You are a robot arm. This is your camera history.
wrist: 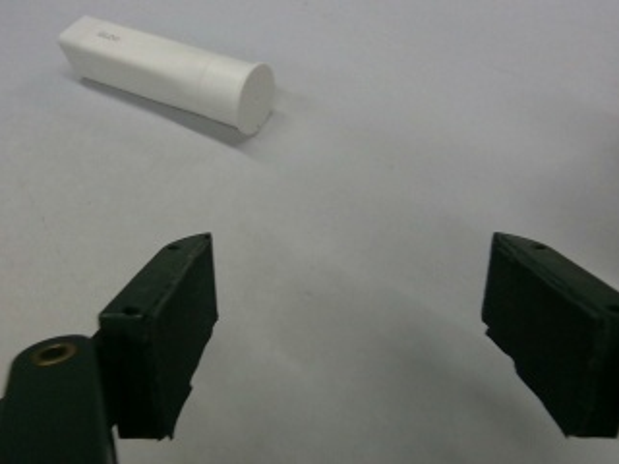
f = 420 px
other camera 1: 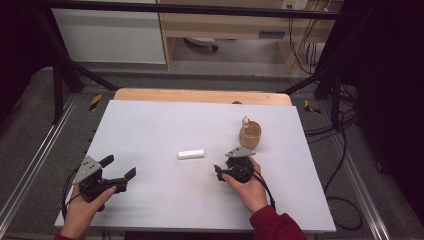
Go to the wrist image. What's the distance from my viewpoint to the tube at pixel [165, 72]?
16 centimeters.

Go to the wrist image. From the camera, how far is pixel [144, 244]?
14 centimeters.

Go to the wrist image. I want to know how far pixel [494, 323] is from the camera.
9 centimeters.

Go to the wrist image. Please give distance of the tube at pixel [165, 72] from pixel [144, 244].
7 centimeters.

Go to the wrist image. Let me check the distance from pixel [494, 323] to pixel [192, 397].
8 centimeters.

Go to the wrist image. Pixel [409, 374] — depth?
12 centimeters.

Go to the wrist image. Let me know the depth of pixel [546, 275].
8 centimeters.

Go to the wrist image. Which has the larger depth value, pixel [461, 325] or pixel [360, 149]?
Pixel [360, 149].

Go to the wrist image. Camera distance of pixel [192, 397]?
12 centimeters.

